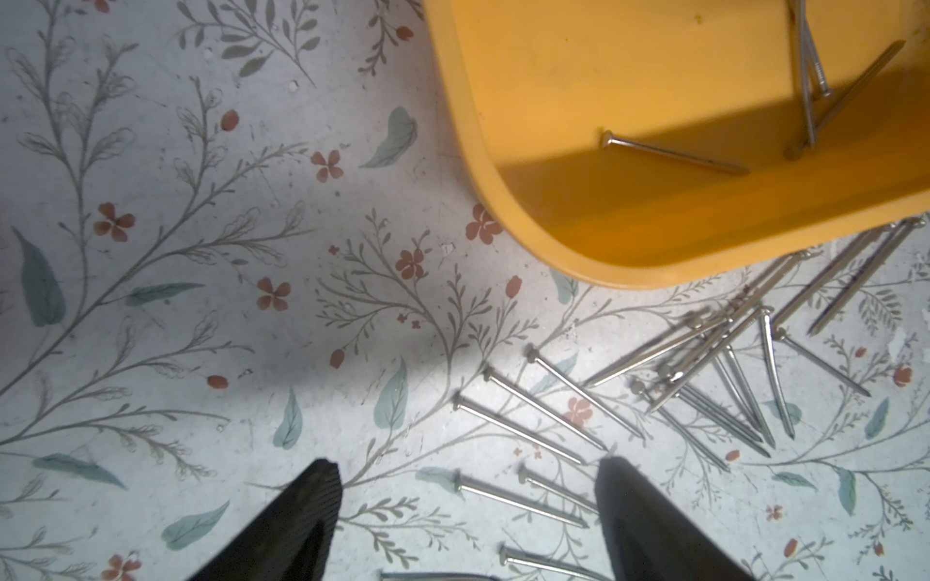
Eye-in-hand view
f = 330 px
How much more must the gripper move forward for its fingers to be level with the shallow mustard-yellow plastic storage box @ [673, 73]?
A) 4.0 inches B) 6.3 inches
A
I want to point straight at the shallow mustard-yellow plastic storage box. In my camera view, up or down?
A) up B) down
A
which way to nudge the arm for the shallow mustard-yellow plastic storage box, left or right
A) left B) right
B
